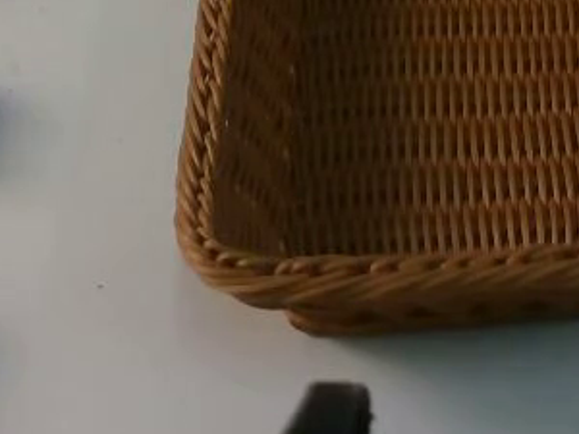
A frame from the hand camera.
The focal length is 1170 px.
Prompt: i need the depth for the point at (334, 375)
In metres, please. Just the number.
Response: 0.445

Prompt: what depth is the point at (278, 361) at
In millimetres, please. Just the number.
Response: 452

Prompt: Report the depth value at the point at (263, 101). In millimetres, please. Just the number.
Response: 492

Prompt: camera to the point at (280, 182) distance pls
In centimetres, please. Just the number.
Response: 48.9

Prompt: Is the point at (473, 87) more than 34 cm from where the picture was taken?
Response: yes

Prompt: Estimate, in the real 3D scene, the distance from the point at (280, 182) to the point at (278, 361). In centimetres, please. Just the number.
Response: 7.9

